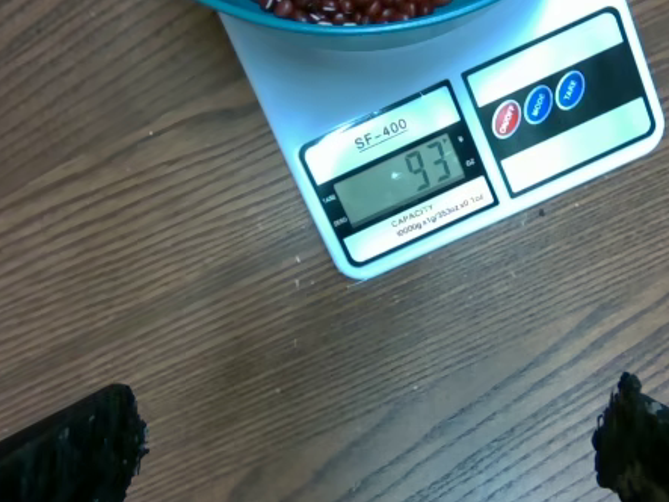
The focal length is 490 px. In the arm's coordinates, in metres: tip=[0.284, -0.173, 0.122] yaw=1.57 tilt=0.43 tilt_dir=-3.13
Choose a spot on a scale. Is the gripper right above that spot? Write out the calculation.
Scale: pixel (437, 132)
Spot straight below the gripper: (380, 306)
Offset right in the image ≈ 0.023 m
Offset up in the image ≈ 0.076 m
Image right, in the arm's axes = (cos(yaw), sin(yaw)) = (cos(1.57), sin(1.57)) = (0.001, 1.000)
Image up, in the arm's axes = (-sin(yaw), cos(yaw)) = (-1.000, 0.001)
Move = offset right × image right + offset up × image up = 0.023 × (0.001, 1.000) + 0.076 × (-1.000, 0.001) = (-0.076, 0.023) m
Goal = tip + move = (0.284, -0.173) + (-0.076, 0.023) = (0.208, -0.150) m
Length of the move = √((-0.076)² + 0.023²) = 0.079 m
Lined up (within 0.02 m)? 0.079 ≥ 0.02, so no
